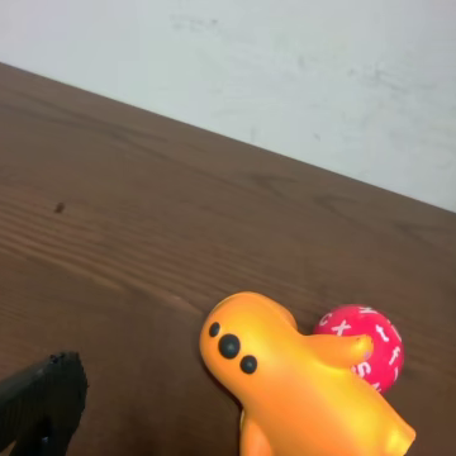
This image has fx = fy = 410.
Operator: With depth held fixed, what translation aligns the gripper with the yellow duck toy? Give it in m.
Robot: 0.023 m to the right and 0.110 m down in the gripper frame.
Operator: does the gripper need to shift left to line up with the red ball
True or false?
Robot: False.
Operator: What is the forward (approach-axis) distance from the jaw tips to the yellow duck toy? Give it in m.
Robot: Roughly 0.081 m ahead of the tips.
